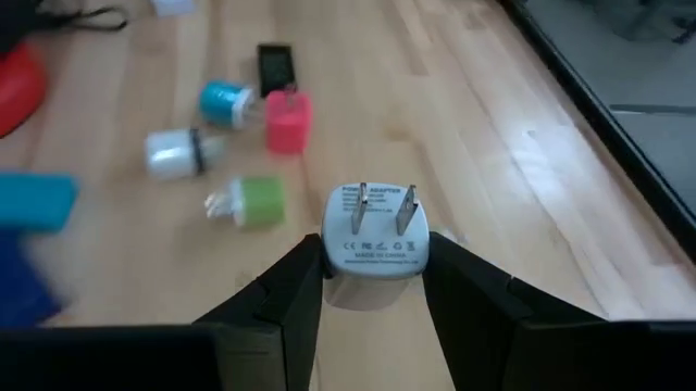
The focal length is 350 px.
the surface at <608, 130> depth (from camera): 0.396 m
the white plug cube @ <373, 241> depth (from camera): 0.099 m
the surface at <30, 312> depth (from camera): 0.184 m
